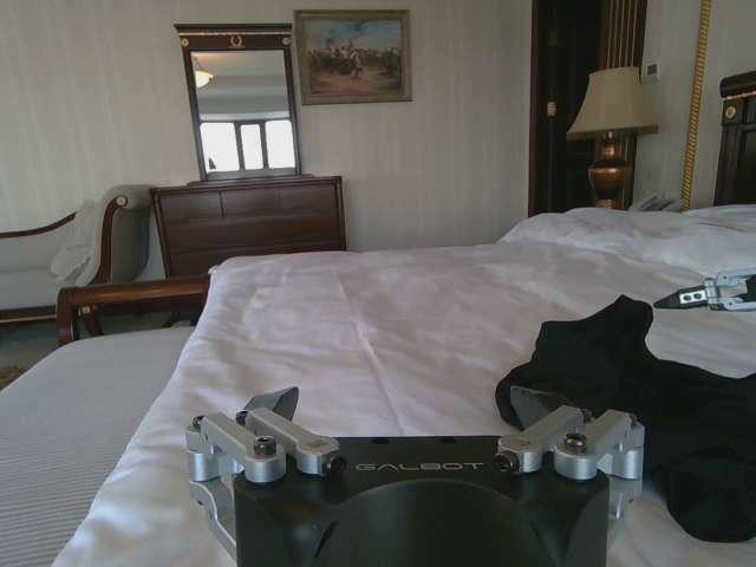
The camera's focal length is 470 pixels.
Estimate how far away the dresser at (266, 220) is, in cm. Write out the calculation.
Actual span ≈ 111.4 cm
Endpoints: (160, 232), (342, 213)
Apparent span = √((342 − 160)² + (232 − 213)²) = 183 px
Distance = focal length × actual span / apparent span = 470 × 111.4 / 183 = 286.1 cm
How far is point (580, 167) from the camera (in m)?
3.491
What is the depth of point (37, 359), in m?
2.430
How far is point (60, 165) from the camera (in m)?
3.035
